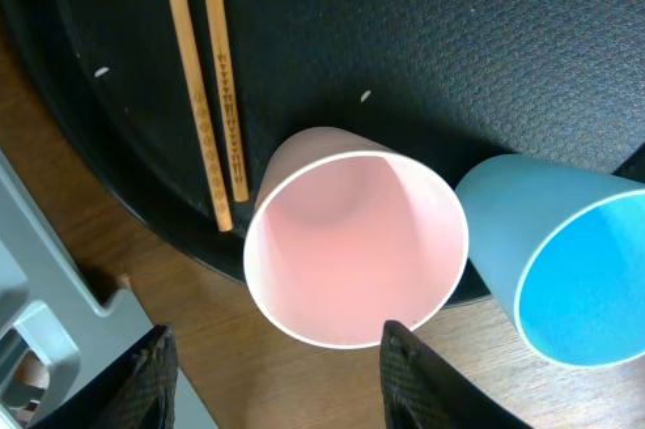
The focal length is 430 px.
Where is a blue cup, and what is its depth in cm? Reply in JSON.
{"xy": [585, 237], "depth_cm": 20.0}
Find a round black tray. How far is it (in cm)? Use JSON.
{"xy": [526, 56], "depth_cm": 20.6}
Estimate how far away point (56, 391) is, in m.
0.171
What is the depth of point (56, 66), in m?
0.188
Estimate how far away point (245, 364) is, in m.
0.272
